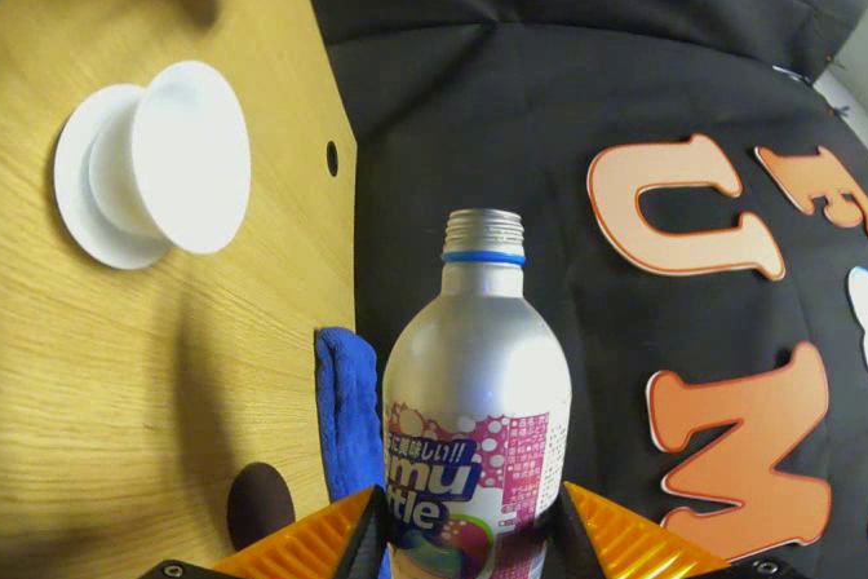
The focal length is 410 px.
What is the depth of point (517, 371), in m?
0.107
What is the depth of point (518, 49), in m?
0.595
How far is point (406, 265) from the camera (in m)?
0.555
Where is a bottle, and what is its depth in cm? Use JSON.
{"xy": [477, 441], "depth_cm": 10.3}
